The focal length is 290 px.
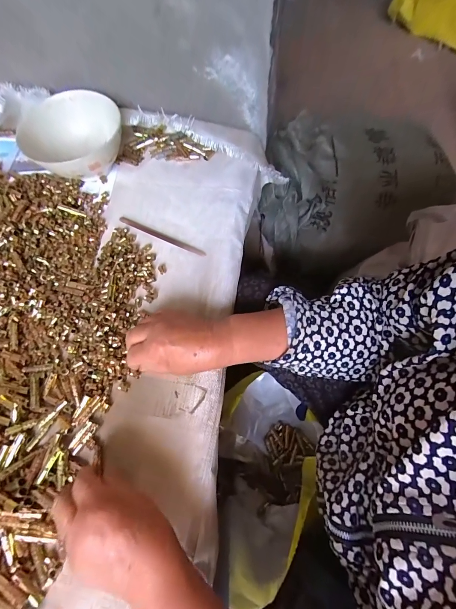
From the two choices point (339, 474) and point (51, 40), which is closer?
point (339, 474)

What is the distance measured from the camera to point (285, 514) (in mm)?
523

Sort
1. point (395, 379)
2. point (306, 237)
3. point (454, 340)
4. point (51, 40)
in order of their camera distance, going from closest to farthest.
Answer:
1. point (454, 340)
2. point (395, 379)
3. point (51, 40)
4. point (306, 237)

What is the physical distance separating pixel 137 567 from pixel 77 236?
407mm

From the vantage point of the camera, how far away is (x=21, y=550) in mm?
303

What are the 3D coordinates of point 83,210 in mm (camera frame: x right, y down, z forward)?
(-229, -150, 461)

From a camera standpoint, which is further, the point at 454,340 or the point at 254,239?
the point at 254,239

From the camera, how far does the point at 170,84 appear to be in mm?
439

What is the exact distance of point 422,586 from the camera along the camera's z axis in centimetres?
20.1

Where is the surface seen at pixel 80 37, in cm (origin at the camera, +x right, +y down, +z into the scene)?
(-20.1, -36.4, 39.5)

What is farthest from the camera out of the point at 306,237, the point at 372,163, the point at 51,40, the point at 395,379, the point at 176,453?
the point at 372,163

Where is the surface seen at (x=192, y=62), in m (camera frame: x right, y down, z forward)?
(-0.051, -0.342, 0.410)

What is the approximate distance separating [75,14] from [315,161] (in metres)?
0.534

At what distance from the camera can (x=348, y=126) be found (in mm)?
766

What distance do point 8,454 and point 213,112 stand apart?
55.4 centimetres

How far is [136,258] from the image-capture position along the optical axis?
1.389 ft

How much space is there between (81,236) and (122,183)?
4.46 inches

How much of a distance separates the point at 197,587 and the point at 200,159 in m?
0.530

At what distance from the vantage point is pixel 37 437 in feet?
1.123

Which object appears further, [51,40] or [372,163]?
[372,163]

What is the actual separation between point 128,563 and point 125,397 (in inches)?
6.29

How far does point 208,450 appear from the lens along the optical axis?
325 millimetres

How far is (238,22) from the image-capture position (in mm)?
358
